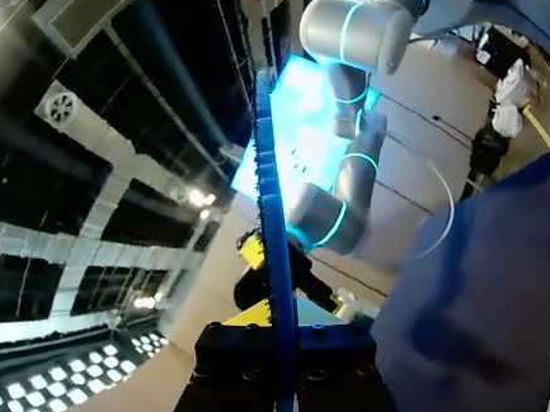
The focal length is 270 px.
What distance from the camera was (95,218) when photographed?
14.777 feet

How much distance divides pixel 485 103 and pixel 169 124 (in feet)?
17.69

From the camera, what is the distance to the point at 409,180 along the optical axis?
208.8cm

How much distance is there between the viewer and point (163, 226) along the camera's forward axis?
619.2 centimetres

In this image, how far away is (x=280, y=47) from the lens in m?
6.29

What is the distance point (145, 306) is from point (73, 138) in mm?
5145

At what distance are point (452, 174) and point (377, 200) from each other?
2.539 feet

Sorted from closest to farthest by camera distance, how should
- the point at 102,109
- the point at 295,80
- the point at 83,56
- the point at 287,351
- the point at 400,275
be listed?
the point at 287,351 → the point at 400,275 → the point at 295,80 → the point at 83,56 → the point at 102,109

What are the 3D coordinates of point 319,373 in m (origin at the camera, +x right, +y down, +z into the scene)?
(0.013, 0.052, 0.071)

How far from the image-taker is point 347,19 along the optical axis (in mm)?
341

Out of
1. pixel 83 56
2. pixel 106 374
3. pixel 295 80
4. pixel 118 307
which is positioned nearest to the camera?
pixel 295 80

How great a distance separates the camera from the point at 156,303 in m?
7.06

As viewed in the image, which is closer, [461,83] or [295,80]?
[295,80]

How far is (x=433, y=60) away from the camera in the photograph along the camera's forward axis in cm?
212.2

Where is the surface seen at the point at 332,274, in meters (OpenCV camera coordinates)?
(0.476, 0.582, 2.182)

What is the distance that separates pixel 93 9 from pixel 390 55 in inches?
183.03

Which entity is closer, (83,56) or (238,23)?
(83,56)

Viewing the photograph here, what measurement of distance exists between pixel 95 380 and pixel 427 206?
7.07 metres

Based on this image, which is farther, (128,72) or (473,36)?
(128,72)

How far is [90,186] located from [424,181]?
520.4cm

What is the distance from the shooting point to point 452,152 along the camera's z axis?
2.02 metres

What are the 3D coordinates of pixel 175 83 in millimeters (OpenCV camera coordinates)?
(-2000, -2414, 4682)

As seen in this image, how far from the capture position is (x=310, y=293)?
1.114 ft
